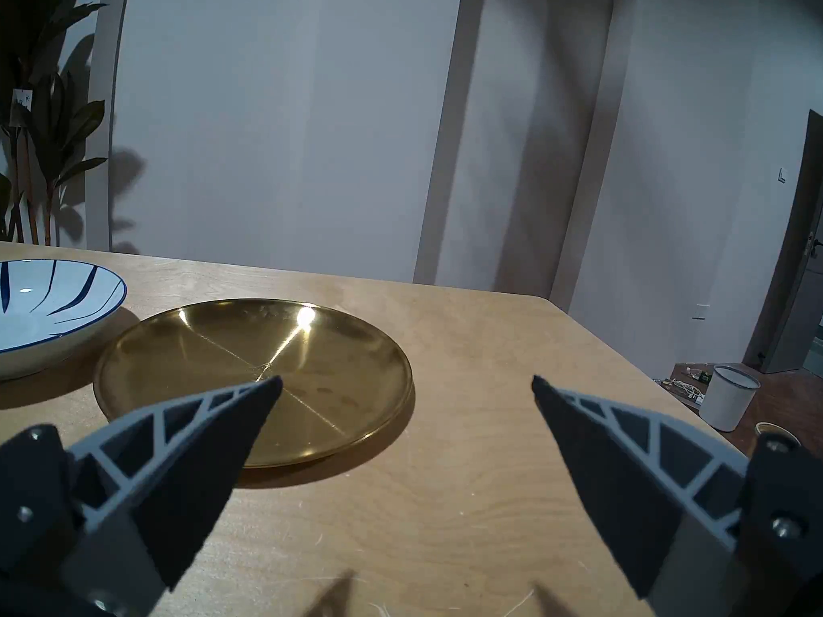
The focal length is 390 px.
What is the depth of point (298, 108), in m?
1.540
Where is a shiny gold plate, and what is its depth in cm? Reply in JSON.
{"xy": [253, 359], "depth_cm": 31.0}
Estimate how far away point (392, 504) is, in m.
0.203
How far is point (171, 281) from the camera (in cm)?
44.2
